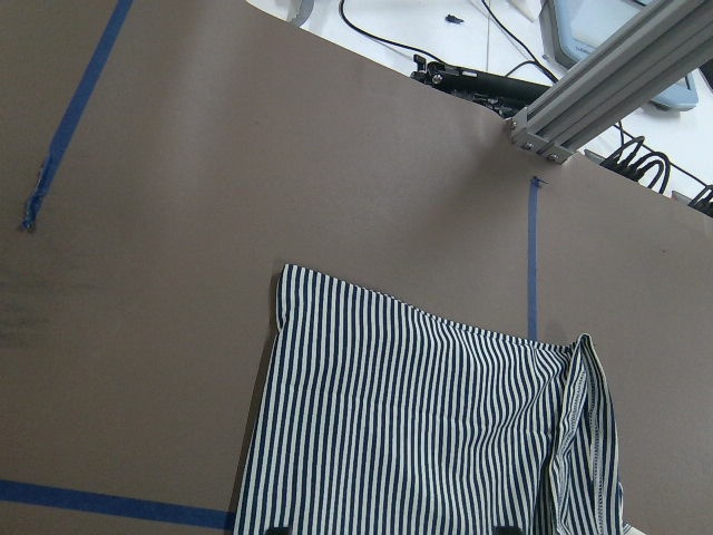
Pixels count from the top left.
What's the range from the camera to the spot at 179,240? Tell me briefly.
Along the camera's viewing axis, the spot at 179,240 is 35.9 cm out.
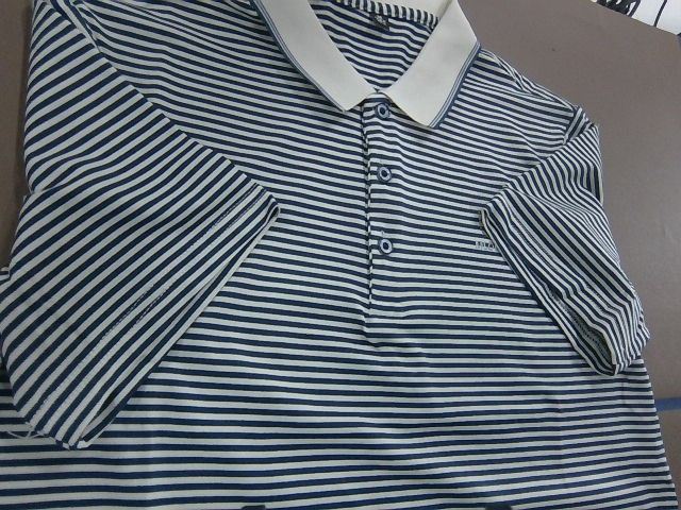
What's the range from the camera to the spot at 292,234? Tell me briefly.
Along the camera's viewing axis, the spot at 292,234 is 30.4 cm out.
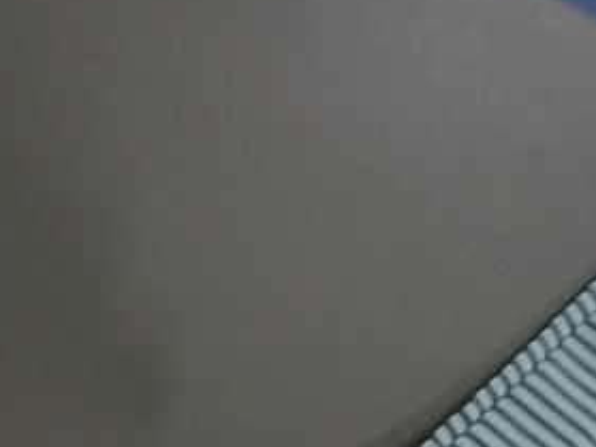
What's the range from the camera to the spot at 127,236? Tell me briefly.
Along the camera's viewing axis, the spot at 127,236 is 23.5 cm out.
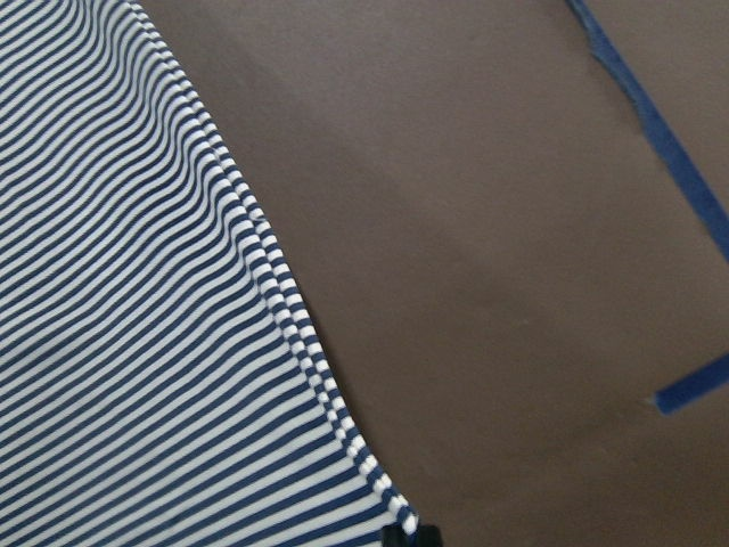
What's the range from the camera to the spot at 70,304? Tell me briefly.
Along the camera's viewing axis, the spot at 70,304 is 24.9 cm out.
